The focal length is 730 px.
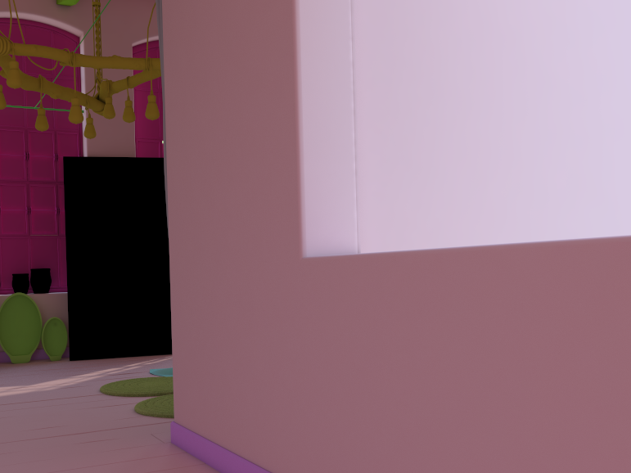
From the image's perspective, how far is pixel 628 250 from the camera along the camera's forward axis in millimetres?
1416

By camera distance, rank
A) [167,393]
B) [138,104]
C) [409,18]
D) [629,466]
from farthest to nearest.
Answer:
1. [138,104]
2. [167,393]
3. [409,18]
4. [629,466]

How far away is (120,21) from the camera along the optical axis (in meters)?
8.27

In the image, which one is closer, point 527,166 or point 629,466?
point 629,466

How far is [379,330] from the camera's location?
6.95ft

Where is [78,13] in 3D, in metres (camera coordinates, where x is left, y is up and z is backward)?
(2.62, 2.46, -8.03)

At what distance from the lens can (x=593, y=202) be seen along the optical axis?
133 inches

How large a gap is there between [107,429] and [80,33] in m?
5.46

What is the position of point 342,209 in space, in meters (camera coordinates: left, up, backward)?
(-0.10, 0.10, -2.61)

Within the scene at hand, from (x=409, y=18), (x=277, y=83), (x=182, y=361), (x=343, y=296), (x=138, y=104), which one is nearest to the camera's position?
(x=343, y=296)

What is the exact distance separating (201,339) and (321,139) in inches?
49.1

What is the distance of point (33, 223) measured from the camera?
785 cm

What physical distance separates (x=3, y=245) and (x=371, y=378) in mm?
6573

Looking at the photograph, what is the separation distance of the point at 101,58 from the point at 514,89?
3119 mm

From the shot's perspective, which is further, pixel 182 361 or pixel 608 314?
pixel 182 361

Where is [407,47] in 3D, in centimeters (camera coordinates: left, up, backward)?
(-36, 73, -289)

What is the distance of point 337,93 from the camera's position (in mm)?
2630

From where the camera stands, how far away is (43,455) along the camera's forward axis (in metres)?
3.47

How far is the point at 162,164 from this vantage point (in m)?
8.22

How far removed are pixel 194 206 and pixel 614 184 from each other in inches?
77.0

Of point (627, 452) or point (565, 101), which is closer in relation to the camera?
point (627, 452)

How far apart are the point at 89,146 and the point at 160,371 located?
303 centimetres

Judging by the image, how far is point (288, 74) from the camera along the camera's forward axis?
260 centimetres
